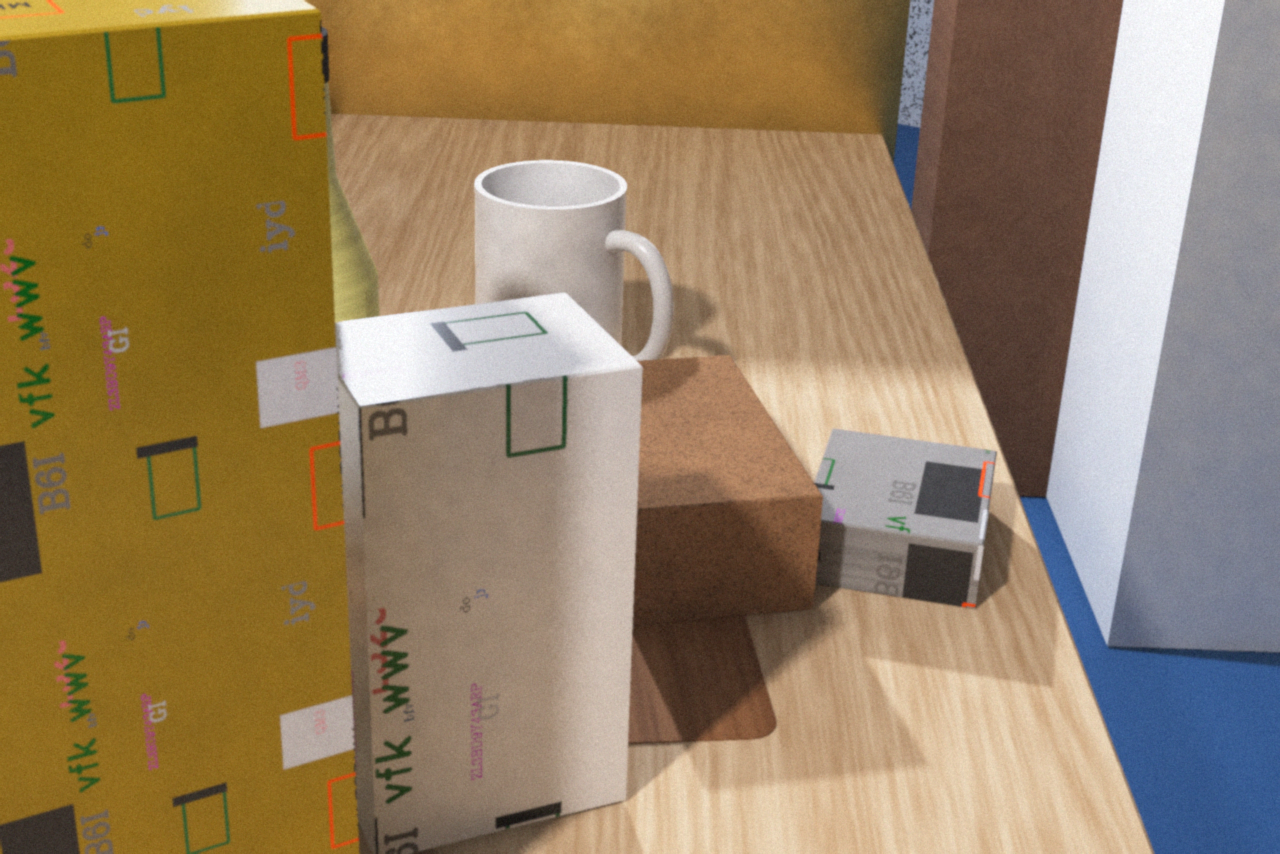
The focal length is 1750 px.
the box seen at (903, 516) distance from lens (cm):
73.5
the spot at pixel (422, 383) depth value (cm):
51.7
the spot at pixel (898, 650) to the spot at pixel (427, 389) depth separation (cm):
18.7
measured depth of the spot at pixel (644, 631) (cm):
70.5
depth to the spot at pixel (574, 633) (cm):
56.7
